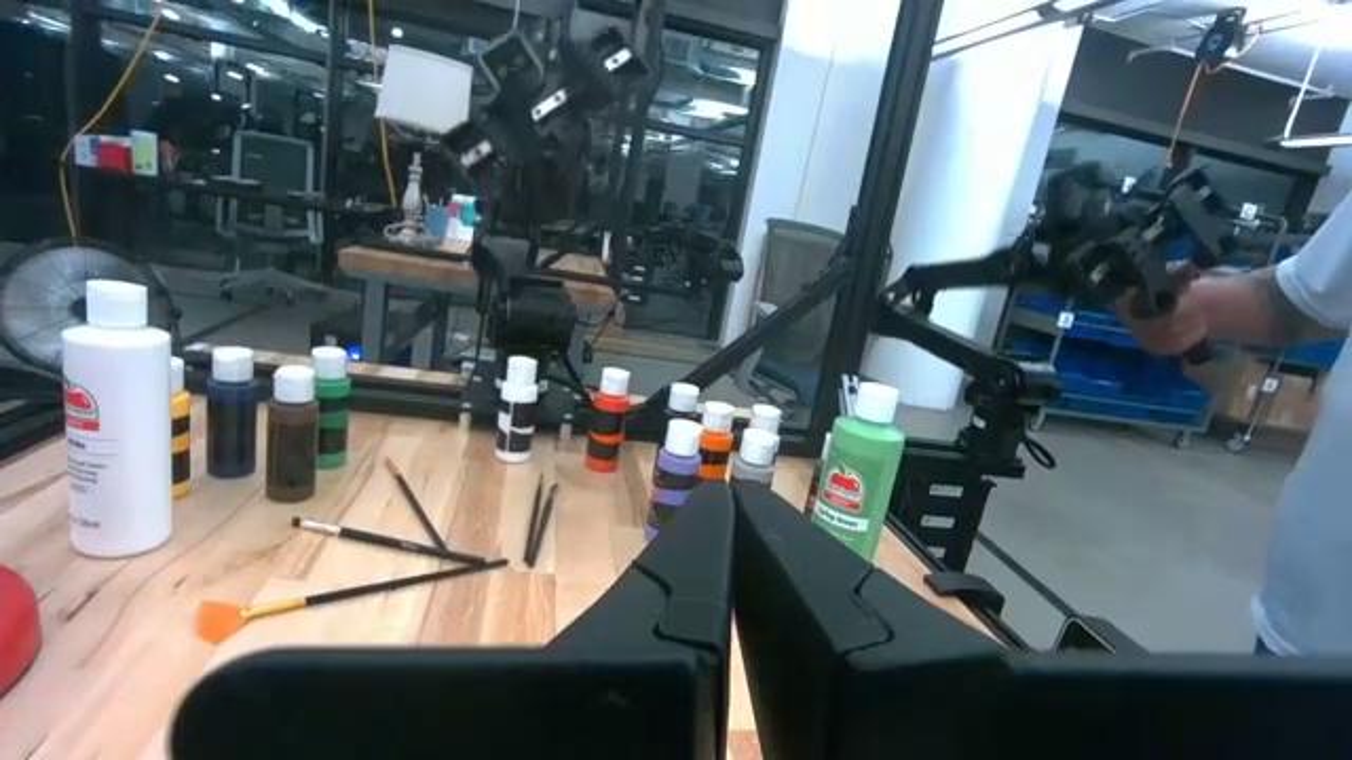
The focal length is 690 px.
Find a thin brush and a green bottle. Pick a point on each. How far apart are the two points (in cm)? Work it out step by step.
Thin brush: pixel (222, 615), depth ≈ 37.8 cm
Green bottle: pixel (860, 465), depth ≈ 46.6 cm
Gap across the image ≈ 38.5 cm
Depth gap = 46.6 − 37.8 = 8.8 cm
Distance = √(gap across the image² + depth gap²) = √(38.5² + 8.8²) = 39.5 cm
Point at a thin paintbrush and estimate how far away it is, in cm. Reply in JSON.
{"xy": [353, 535], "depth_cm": 48.0}
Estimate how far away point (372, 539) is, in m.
0.478
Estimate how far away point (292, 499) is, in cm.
51.2
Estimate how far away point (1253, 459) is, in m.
5.093
